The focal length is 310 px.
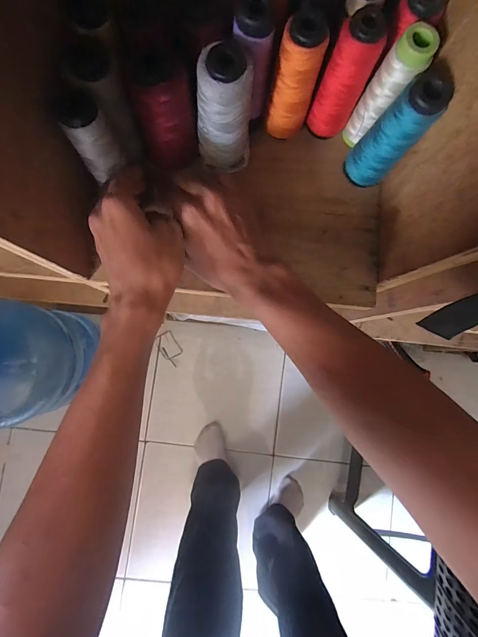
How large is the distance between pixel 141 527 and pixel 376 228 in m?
1.034

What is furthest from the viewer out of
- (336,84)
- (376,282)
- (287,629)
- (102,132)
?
(287,629)

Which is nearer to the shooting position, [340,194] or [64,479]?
[64,479]

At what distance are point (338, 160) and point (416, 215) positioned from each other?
4.88 inches

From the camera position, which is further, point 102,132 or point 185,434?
point 185,434

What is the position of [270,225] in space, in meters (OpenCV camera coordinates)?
(0.036, -0.104, 0.350)

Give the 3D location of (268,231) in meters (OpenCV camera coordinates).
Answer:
(0.033, -0.098, 0.350)

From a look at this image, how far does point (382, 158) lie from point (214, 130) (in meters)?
0.168

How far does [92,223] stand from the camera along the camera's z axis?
25.3 cm

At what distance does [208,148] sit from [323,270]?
17.7 cm

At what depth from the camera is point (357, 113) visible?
329mm

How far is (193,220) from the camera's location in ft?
0.858

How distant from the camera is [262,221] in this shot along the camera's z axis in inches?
13.74

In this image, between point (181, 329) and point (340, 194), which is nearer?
point (340, 194)

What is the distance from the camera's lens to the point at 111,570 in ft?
0.687

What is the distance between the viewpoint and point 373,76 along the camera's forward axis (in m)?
0.296

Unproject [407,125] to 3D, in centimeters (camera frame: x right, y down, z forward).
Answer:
(14.5, -16.6, 26.8)

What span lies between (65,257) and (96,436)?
16.2 centimetres

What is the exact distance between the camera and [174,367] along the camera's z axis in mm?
974

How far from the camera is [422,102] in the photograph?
9.84 inches

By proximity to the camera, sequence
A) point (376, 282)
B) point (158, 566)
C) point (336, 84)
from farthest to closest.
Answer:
1. point (158, 566)
2. point (376, 282)
3. point (336, 84)

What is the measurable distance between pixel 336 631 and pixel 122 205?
711 millimetres

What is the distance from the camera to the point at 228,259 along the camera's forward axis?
10.84 inches
